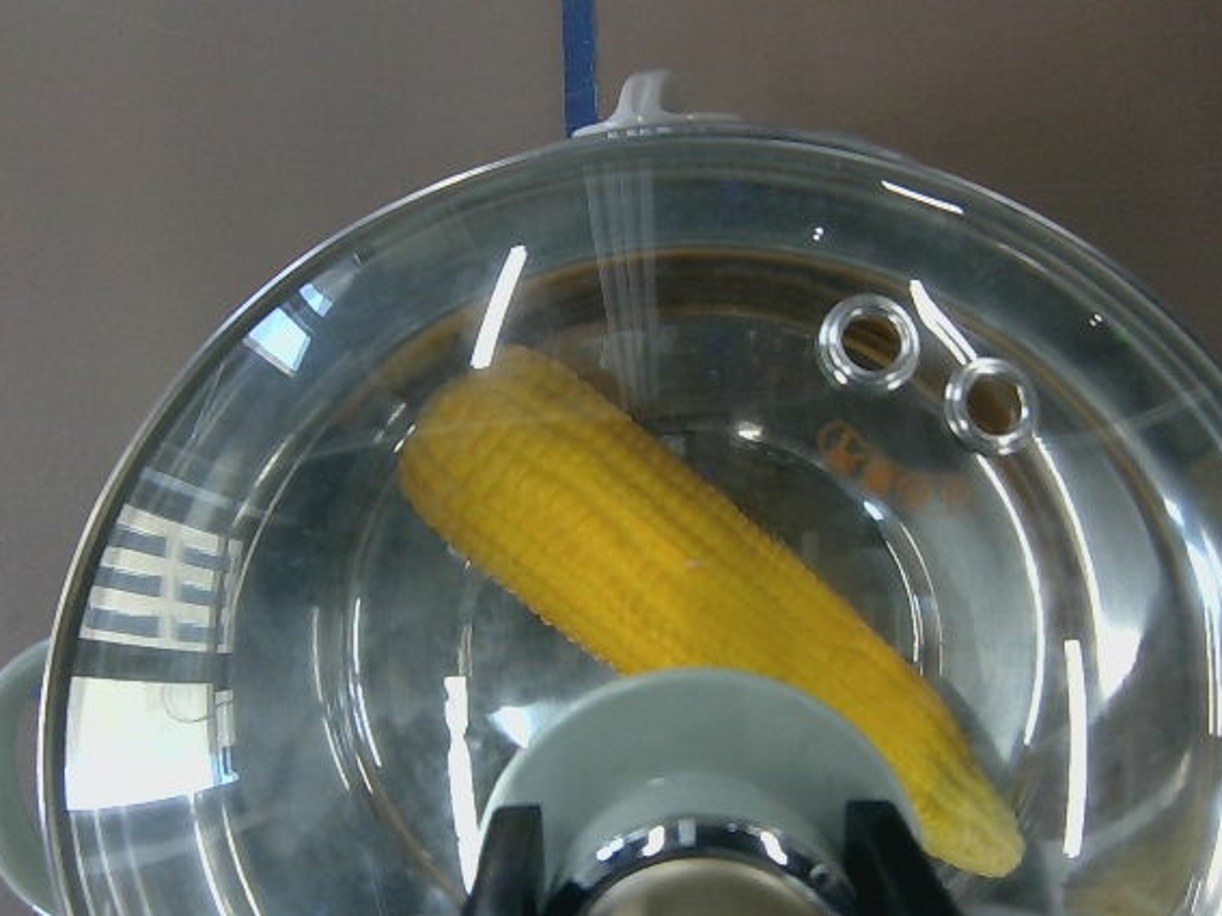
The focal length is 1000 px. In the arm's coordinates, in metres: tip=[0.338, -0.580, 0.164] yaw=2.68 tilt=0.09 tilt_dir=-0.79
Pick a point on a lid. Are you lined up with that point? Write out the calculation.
Lid: pixel (925, 391)
Spot straight below the gripper: (692, 857)
Error right in the image ≈ 0.052 m
Error up in the image ≈ 0.075 m
Image right, in the arm's axes = (cos(yaw), sin(yaw)) = (cos(2.68), sin(2.68)) = (-0.895, 0.445)
Image up, in the arm's axes = (-sin(yaw), cos(yaw)) = (-0.445, -0.895)
Move = error right × image right + error up × image up = 0.052 × (-0.895, 0.445) + 0.075 × (-0.445, -0.895) = (-0.080, -0.044) m
Target = tip + move = (0.338, -0.580) + (-0.080, -0.044) = (0.258, -0.624) m
Distance to move = √((-0.080)² + (-0.044)²) = 0.091 m
Lined up (within 0.02 m)? 0.091 ≥ 0.02, so no
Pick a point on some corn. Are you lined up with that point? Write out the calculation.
Corn: pixel (557, 494)
Spot straight below the gripper: (692, 857)
Error right in the image ≈ -0.030 m
Error up in the image ≈ 0.054 m
Image right, in the arm's axes = (cos(yaw), sin(yaw)) = (cos(2.68), sin(2.68)) = (-0.895, 0.445)
Image up, in the arm's axes = (-sin(yaw), cos(yaw)) = (-0.445, -0.895)
Move = error right × image right + error up × image up = -0.030 × (-0.895, 0.445) + 0.054 × (-0.445, -0.895) = (0.003, -0.062) m
Target = tip + move = (0.338, -0.580) + (0.003, -0.062) = (0.341, -0.642) m
Distance to move = √(0.003² + (-0.062)²) = 0.062 m
Lined up (within 0.02 m)? 0.062 ≥ 0.02, so no
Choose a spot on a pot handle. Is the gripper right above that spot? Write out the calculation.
Pot handle: pixel (11, 835)
Spot straight below the gripper: (692, 857)
Error right in the image ≈ -0.151 m
Error up in the image ≈ -0.018 m, after correcting for the viewing angle (in raw pixels, the point is above the landing spot)
Image right, in the arm's axes = (cos(yaw), sin(yaw)) = (cos(2.68), sin(2.68)) = (-0.895, 0.445)
Image up, in the arm's axes = (-sin(yaw), cos(yaw)) = (-0.445, -0.895)
Move = error right × image right + error up × image up = -0.151 × (-0.895, 0.445) + (-0.018) × (-0.445, -0.895) = (0.143, -0.051) m
Target = tip + move = (0.338, -0.580) + (0.143, -0.051) = (0.481, -0.631) m
Distance to move = √(0.143² + (-0.051)²) = 0.152 m
Lined up (within 0.02 m)? 0.152 ≥ 0.02, so no
